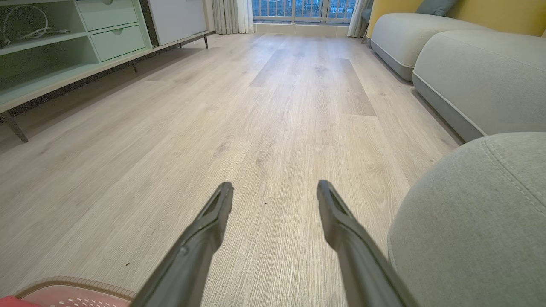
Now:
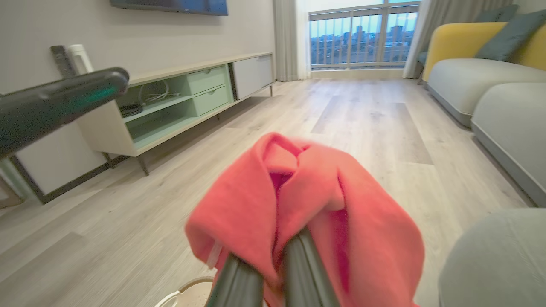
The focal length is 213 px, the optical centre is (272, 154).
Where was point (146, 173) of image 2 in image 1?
[23, 139]
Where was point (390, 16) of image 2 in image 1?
out of view
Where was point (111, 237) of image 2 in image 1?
out of view
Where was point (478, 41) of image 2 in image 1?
out of view
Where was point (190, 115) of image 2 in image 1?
[88, 61]
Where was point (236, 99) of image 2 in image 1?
[156, 45]
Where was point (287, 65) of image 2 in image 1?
[226, 14]
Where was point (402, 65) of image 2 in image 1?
[347, 23]
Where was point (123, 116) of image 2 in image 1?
out of view
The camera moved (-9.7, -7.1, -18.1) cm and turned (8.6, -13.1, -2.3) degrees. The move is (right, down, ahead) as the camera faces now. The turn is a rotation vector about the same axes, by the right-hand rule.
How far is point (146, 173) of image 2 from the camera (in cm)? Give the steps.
Match in image 1: (23, 139)
Lens distortion: too large to triangulate
Depth ≈ 128.3 cm
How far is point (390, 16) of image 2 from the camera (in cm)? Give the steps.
Match in image 1: out of view, so can't triangulate
Depth ≈ 319.3 cm
